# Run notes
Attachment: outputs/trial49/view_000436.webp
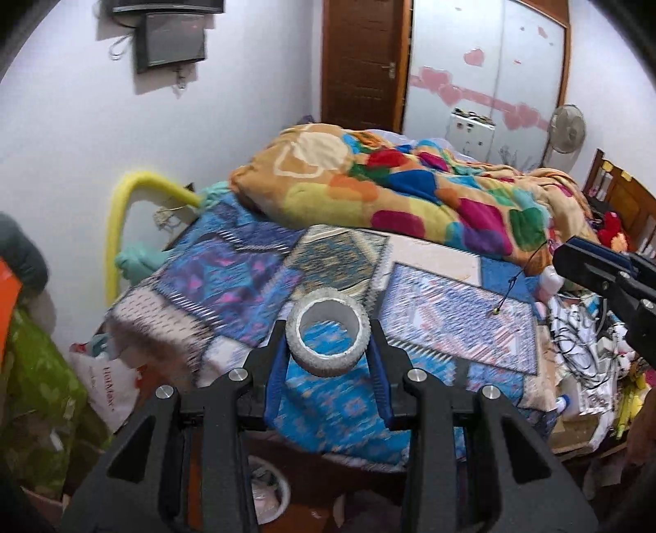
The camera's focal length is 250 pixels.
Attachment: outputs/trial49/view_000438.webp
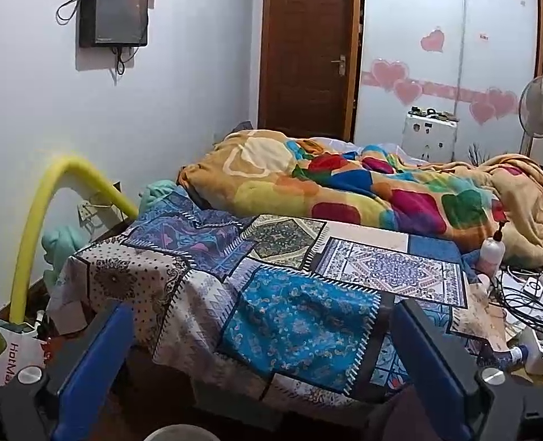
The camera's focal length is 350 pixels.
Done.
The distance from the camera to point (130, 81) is 152.7 cm.
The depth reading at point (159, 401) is 87.3 cm.
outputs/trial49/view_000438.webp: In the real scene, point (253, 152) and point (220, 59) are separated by 169.7 cm, point to point.
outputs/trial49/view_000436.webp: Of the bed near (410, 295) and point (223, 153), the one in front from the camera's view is the bed near (410, 295).
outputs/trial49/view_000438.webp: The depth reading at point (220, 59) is 248.8 cm.
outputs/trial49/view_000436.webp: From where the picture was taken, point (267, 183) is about 66.9 cm away.
